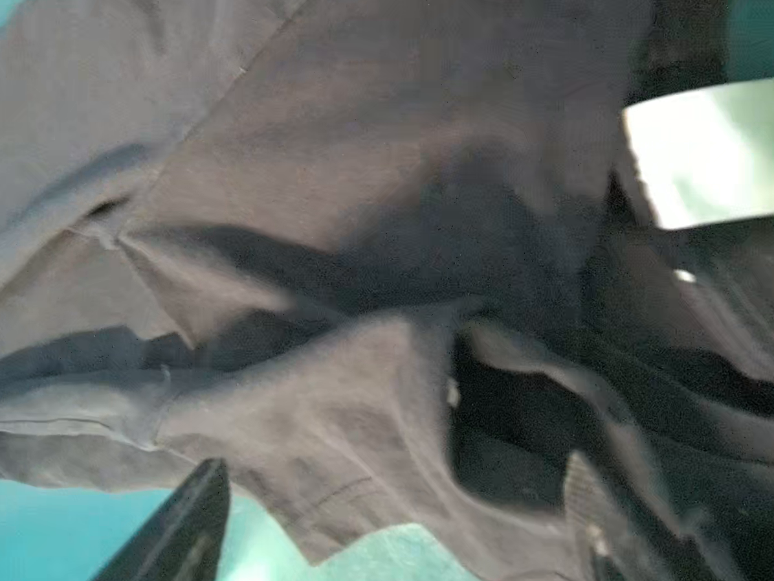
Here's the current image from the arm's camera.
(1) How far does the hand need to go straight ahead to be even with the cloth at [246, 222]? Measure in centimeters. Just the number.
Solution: 9.9
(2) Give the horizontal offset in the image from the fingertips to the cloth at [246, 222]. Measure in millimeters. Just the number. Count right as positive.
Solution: -51
